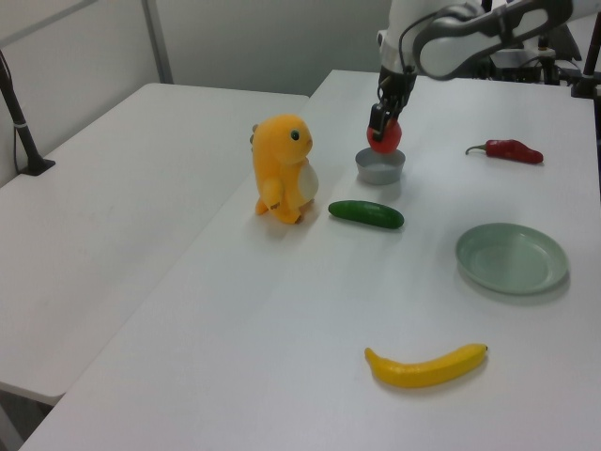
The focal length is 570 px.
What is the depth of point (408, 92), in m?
1.177
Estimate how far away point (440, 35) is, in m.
0.964
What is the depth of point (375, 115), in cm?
119.4
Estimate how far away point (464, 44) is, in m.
0.955
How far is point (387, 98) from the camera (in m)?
1.186
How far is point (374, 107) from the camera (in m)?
1.181
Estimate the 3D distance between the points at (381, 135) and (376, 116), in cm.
7.0
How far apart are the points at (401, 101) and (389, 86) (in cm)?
7.6
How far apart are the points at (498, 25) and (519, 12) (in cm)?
3.7
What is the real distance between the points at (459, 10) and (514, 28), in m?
0.130
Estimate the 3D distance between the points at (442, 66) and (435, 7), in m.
0.131
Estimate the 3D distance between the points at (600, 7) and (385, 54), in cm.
38.0
